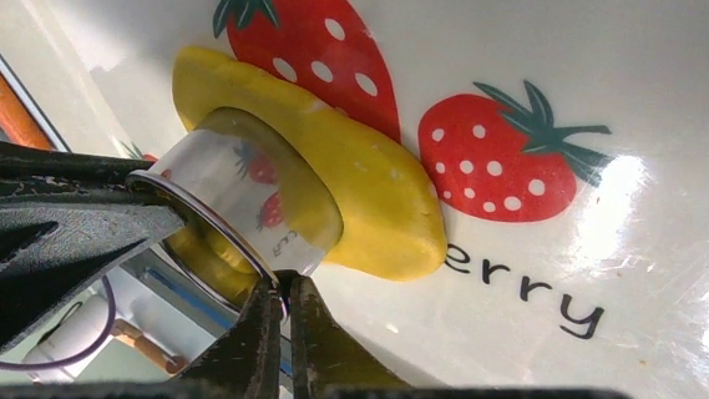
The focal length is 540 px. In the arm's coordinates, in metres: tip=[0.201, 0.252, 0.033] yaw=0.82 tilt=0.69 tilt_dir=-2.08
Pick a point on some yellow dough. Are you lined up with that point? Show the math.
Yellow dough: at (390, 245)
Where the gripper would land if lowered straight down: (320, 247)
Offset right in the image: about 0.017 m
Offset up in the image: about 0.012 m
Image right, in the arm's axes = (cos(yaw), sin(yaw)) = (cos(0.82), sin(0.82)) = (0.682, 0.731)
Image up, in the arm's axes = (-sin(yaw), cos(yaw)) = (-0.731, 0.682)
Move = offset right * image right + offset up * image up = 0.017 * (0.682, 0.731) + 0.012 * (-0.731, 0.682) = (0.003, 0.021) m
Target = tip + move = (0.201, 0.252) + (0.003, 0.021) = (0.204, 0.273) m
Length of the move = sqrt(0.003^2 + 0.021^2) = 0.021 m
Lined up (within 0.02 m)? 0.021 >= 0.02, so no
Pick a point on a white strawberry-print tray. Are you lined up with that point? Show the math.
White strawberry-print tray: at (575, 56)
Where the gripper would land if lowered straight down: (320, 247)
Offset right in the image: about 0.034 m
Offset up in the image: about 0.082 m
Image right, in the arm's axes = (cos(yaw), sin(yaw)) = (cos(0.82), sin(0.82)) = (0.682, 0.731)
Image up, in the arm's axes = (-sin(yaw), cos(yaw)) = (-0.731, 0.682)
Move = offset right * image right + offset up * image up = 0.034 * (0.682, 0.731) + 0.082 * (-0.731, 0.682) = (-0.037, 0.081) m
Target = tip + move = (0.201, 0.252) + (-0.037, 0.081) = (0.164, 0.333) m
Length of the move = sqrt((-0.037)^2 + 0.081^2) = 0.089 m
Lined up (within 0.02 m)? 0.089 >= 0.02, so no
